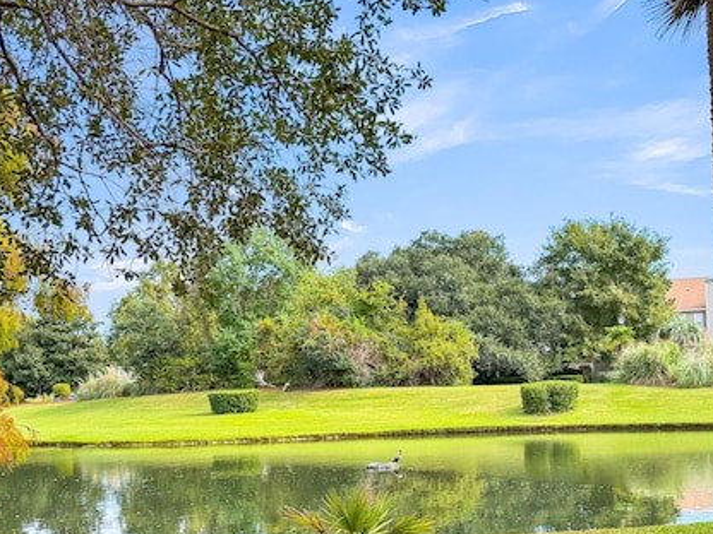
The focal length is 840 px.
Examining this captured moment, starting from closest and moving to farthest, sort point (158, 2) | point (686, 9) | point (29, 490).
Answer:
point (158, 2), point (686, 9), point (29, 490)

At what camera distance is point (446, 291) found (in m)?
48.7

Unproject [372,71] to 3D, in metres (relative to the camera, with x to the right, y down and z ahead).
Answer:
(0.12, -1.34, 5.88)

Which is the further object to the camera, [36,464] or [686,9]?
[36,464]

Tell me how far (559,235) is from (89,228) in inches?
1806

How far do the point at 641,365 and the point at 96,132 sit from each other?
3436 cm

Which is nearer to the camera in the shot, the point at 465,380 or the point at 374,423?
the point at 374,423

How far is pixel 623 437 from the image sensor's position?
24.3 meters

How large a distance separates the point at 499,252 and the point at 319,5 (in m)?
49.5

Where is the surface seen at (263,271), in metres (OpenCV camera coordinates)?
(-4.84, 0.25, 44.60)

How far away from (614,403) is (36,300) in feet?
91.5

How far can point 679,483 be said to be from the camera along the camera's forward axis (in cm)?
1452

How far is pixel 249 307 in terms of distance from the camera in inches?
1755

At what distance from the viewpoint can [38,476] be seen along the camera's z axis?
2086 cm

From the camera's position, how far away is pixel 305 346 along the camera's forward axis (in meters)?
41.5

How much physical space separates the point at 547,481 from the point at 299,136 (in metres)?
11.4

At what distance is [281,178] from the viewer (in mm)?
6232

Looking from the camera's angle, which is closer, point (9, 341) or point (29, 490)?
point (9, 341)

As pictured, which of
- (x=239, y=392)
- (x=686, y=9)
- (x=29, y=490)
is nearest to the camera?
(x=686, y=9)

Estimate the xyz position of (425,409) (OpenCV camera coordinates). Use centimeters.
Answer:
(286, 591, 3442)

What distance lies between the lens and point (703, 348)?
36.2m

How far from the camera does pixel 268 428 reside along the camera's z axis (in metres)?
30.2

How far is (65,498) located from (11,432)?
224 inches
